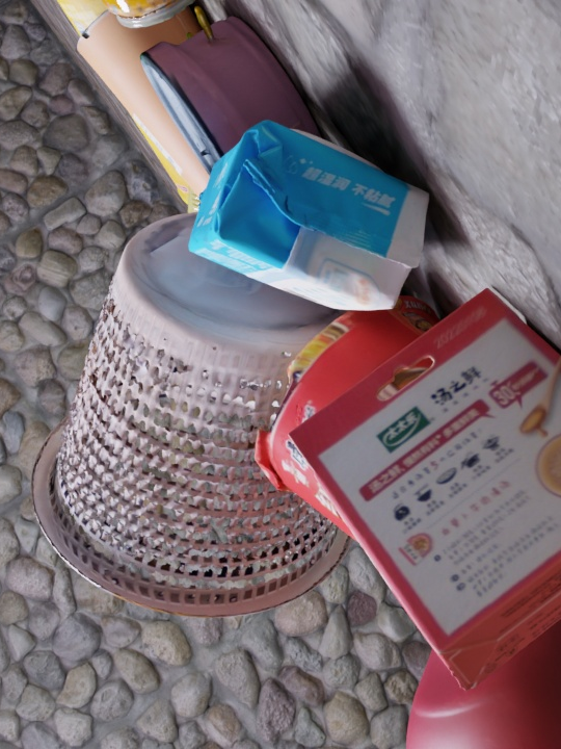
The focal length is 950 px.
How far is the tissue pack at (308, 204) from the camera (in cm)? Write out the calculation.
Edge pixels: (210, 174), (418, 265)
True size ≈ 10.9 cm
Apparent size = √((418 - 210)² + (265 - 174)²) = 227 px
Distance = focal length × true size / apparent size = 950 × 10.9 / 227 = 45.6 cm
